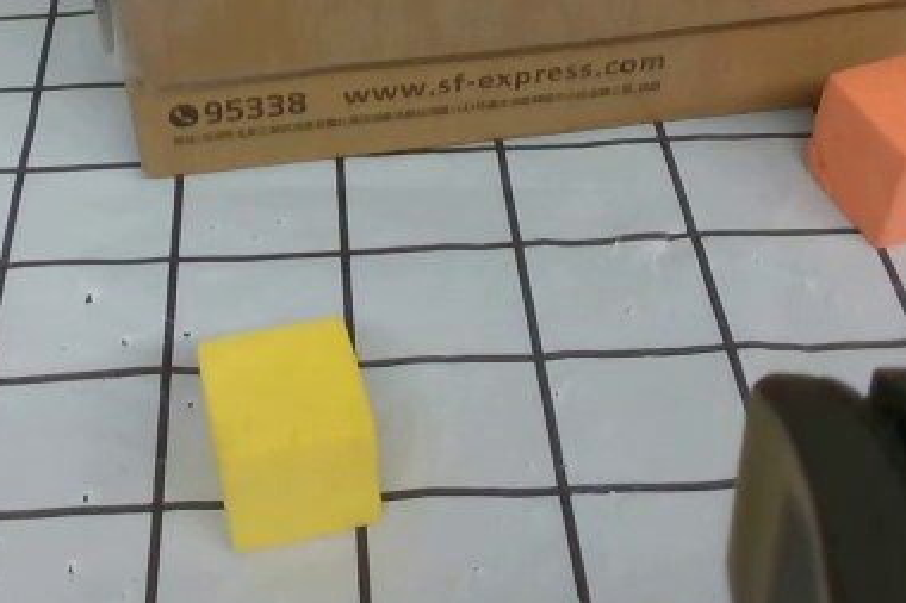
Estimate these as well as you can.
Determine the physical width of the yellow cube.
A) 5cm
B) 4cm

B

